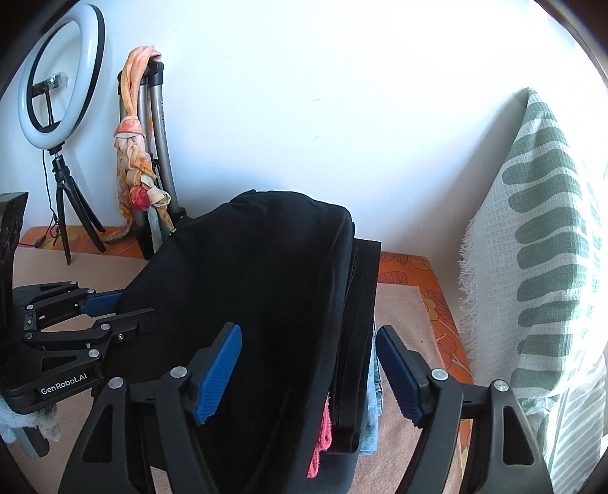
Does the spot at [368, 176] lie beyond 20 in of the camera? Nope.
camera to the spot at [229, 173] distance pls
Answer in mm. Around 321 mm.
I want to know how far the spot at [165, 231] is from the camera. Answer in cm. Around 28 cm.
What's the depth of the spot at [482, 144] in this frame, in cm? Around 26 cm.
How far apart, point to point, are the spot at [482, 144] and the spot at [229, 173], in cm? Around 41 cm.
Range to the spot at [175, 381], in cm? Around 6 cm.
